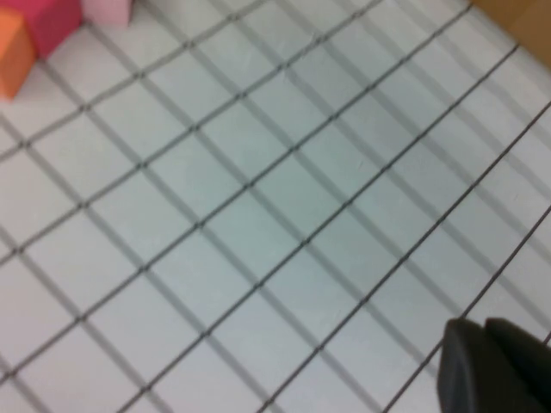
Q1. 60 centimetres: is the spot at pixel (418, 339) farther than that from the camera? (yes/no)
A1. No.

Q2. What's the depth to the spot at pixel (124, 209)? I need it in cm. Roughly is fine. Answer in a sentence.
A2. Looking through the camera, the spot at pixel (124, 209) is about 29 centimetres away.

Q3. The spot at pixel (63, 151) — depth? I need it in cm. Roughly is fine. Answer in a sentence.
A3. From the viewpoint of this photo, the spot at pixel (63, 151) is 29 centimetres away.

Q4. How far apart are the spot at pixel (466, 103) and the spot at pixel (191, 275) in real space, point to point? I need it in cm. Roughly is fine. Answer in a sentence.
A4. Taking depth into account, the spot at pixel (466, 103) and the spot at pixel (191, 275) are 23 centimetres apart.

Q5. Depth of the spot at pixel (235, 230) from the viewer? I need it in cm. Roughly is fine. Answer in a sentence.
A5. Seen from the camera, the spot at pixel (235, 230) lies at a depth of 30 centimetres.

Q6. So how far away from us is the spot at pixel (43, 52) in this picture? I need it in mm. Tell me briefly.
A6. The spot at pixel (43, 52) sits 301 millimetres from the camera.

